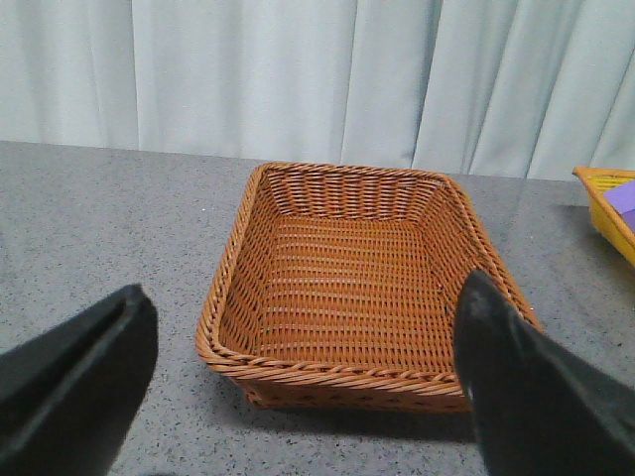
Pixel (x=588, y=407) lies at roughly sixty-eight millimetres from the camera.
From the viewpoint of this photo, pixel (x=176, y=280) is four hundred eighty millimetres away.
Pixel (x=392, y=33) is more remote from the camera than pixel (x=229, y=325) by three hundred twenty-six millimetres.
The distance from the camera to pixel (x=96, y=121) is seven hundred thirty-nine millimetres.
